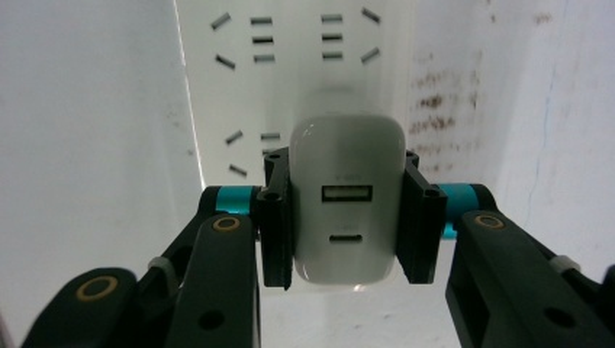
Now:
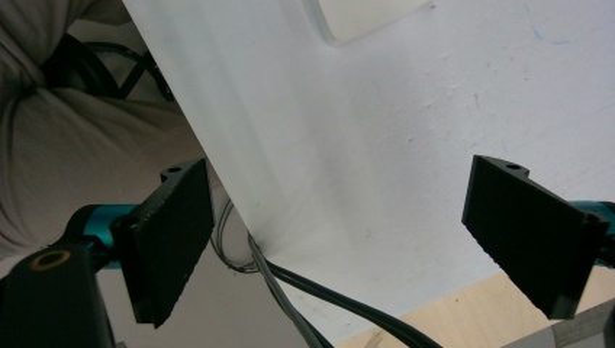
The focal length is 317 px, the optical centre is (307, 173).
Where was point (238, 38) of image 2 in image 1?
[97, 209]
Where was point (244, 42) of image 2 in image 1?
[105, 217]
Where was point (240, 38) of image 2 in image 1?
[100, 209]
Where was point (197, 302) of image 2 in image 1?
hidden
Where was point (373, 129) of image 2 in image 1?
out of view
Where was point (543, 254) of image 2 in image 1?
on the gripper
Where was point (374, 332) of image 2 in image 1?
out of view
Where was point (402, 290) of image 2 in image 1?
out of view
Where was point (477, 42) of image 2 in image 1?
[435, 313]
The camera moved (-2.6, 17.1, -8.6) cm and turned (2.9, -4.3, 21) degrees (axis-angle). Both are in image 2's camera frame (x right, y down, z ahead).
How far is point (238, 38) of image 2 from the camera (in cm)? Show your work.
In image 1: (97, 209)
Lens distortion: small
Without the rotation = (97, 209) rotated by (-2.9, 4.3, -21) degrees = (155, 290)
Disparity in y = 290 - 38 = 252 px
Pixels from centre = 290 - 173 = 117 px
Depth = (focal length * move down - pixels from centre * move ahead) / disparity = (317 * 17.1 - 117 * (-8.6)) / 252 = (5420.7 - (-1006.2)) / 252 = 6426.9 / 252 = 25.5 cm
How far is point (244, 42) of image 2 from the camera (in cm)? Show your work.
In image 1: (105, 217)
Lens distortion: small
Without the rotation = (105, 217) rotated by (-2.9, 4.3, -21) degrees = (165, 295)
Disparity in y = 295 - 42 = 253 px
Pixels from centre = 295 - 173 = 122 px
Depth = (focal length * move down - pixels from centre * move ahead) / disparity = (317 * 17.1 - 122 * (-8.6)) / 253 = (5420.7 - (-1049.2)) / 253 = 6469.9 / 253 = 25.6 cm
